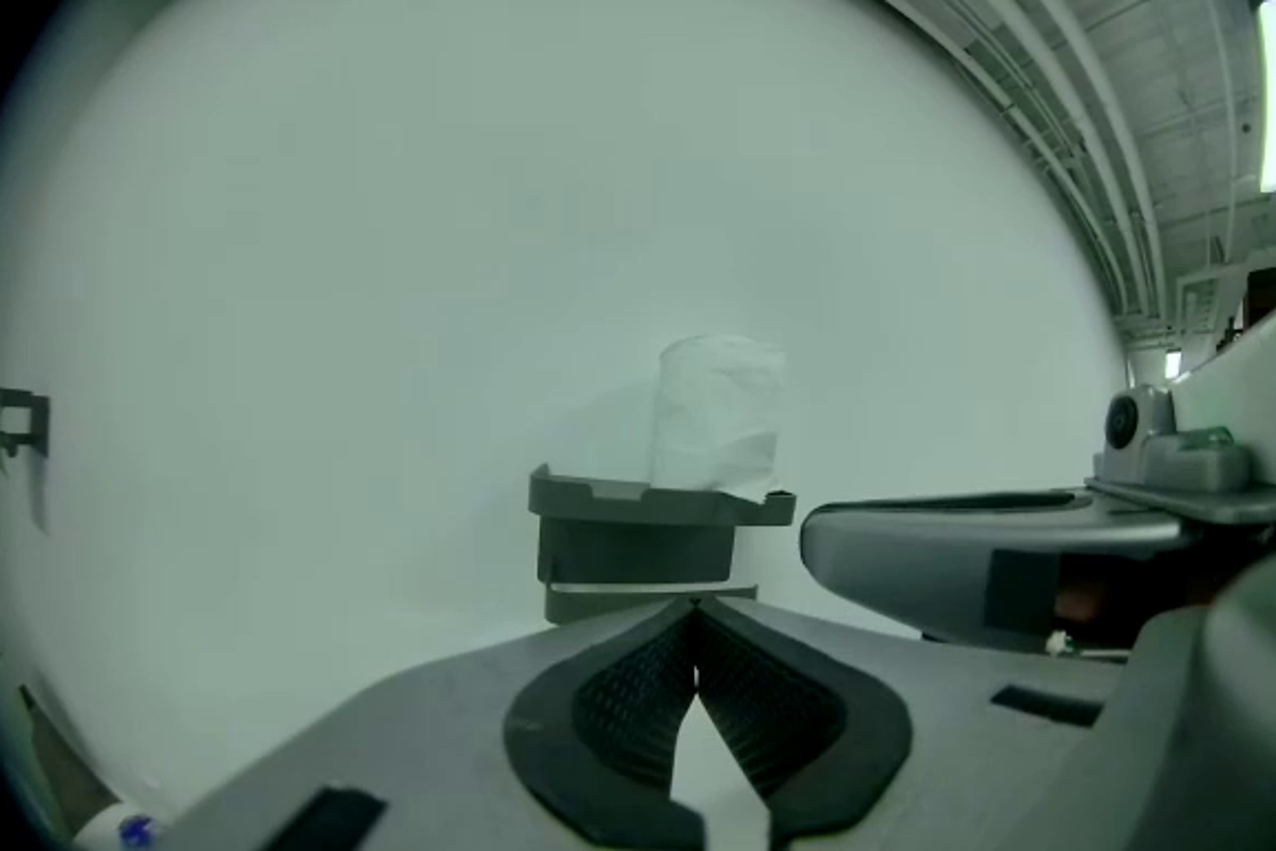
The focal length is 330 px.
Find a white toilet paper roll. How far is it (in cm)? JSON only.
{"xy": [722, 383], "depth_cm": 19.0}
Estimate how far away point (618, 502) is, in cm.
17.1
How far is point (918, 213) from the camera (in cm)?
38.1
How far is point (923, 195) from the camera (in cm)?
38.8
